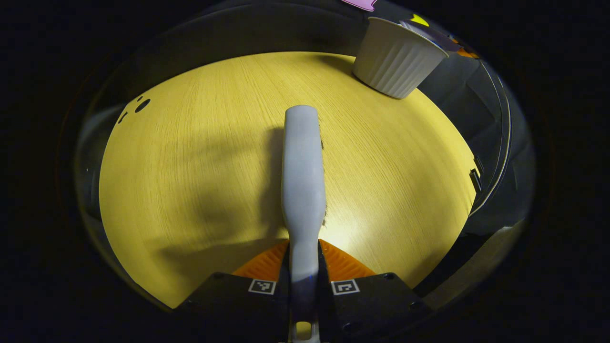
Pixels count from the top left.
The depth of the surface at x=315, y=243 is 102 millimetres.
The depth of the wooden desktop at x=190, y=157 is 154 millimetres.
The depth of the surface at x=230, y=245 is 129 millimetres.
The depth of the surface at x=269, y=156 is 172 millimetres.
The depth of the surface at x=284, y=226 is 147 millimetres.
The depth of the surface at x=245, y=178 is 159 millimetres.
